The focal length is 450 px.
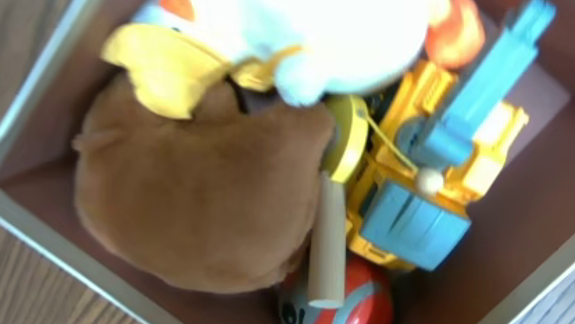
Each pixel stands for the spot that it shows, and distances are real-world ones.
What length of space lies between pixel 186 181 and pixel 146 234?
0.084ft

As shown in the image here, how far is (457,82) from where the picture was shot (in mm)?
164

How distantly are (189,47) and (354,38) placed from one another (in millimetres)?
63

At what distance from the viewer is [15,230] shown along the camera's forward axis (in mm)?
167

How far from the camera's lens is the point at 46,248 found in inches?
6.69

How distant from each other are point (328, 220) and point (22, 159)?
125mm

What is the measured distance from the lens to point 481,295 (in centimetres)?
18.7

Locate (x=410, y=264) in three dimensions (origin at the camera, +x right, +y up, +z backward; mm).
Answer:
(56, -47, -203)

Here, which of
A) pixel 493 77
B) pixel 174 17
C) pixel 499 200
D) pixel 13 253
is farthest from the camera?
pixel 13 253

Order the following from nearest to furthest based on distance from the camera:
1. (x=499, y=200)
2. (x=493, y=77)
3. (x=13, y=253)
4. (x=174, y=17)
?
(x=493, y=77), (x=174, y=17), (x=499, y=200), (x=13, y=253)

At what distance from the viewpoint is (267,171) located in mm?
181

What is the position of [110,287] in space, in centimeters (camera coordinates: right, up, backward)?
(-6.9, -4.9, -17.4)

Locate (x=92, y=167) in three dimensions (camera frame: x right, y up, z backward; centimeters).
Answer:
(-7.6, -0.2, -17.6)

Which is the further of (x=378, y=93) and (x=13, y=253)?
(x=13, y=253)

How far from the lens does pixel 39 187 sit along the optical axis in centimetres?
18.7

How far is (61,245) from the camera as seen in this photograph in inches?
6.86

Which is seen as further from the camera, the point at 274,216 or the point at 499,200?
the point at 499,200

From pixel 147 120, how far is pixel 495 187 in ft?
0.58

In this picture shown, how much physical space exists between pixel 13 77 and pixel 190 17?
0.430ft

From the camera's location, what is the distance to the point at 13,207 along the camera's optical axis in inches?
6.80

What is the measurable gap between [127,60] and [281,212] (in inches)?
3.34

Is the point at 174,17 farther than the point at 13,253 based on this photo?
No

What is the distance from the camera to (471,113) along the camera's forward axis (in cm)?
15.8
